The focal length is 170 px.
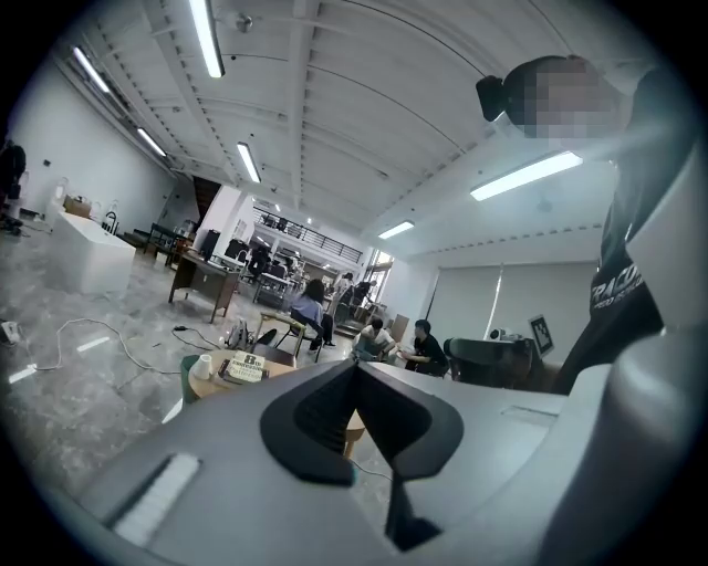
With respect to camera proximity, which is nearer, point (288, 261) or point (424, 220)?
point (424, 220)

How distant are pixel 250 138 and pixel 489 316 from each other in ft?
17.735

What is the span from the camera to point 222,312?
237.8cm

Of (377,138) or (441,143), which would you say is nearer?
(441,143)

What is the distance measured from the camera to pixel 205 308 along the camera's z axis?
6.991 ft

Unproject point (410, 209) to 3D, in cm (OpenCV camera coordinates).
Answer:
(108.7, -133.7, 288.5)

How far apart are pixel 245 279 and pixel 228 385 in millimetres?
4946

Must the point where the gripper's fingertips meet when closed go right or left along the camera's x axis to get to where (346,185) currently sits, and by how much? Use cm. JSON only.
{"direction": "left", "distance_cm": 11.9}

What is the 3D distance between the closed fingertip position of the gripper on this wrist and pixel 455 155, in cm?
231.1

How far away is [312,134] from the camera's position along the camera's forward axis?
71.99 inches

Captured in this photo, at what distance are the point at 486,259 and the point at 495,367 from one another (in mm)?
3767

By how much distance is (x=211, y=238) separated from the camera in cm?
376.9

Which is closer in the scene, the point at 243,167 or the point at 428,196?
the point at 428,196

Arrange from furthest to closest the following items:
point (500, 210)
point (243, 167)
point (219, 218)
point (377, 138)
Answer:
1. point (219, 218)
2. point (243, 167)
3. point (500, 210)
4. point (377, 138)

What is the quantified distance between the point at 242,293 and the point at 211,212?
8.170 ft

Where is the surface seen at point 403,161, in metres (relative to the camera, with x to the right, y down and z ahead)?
(0.667, -1.576, 1.883)

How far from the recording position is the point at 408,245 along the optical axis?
15.107 ft

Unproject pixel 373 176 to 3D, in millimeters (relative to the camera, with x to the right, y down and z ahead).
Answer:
(327, -1664, 2387)

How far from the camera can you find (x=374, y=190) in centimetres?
274.9

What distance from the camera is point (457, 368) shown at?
0.212m

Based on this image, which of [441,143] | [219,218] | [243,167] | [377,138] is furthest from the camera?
[219,218]

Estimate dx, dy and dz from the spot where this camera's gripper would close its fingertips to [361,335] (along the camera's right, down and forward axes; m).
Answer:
(0.148, 0.961, 2.884)

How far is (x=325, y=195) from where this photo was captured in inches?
135.28

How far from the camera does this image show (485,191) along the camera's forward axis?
1356mm

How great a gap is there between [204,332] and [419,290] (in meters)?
4.724

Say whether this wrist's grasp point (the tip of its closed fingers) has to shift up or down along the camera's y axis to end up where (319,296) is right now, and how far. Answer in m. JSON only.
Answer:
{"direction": "down", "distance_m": 0.142}

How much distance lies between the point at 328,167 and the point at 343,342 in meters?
3.573
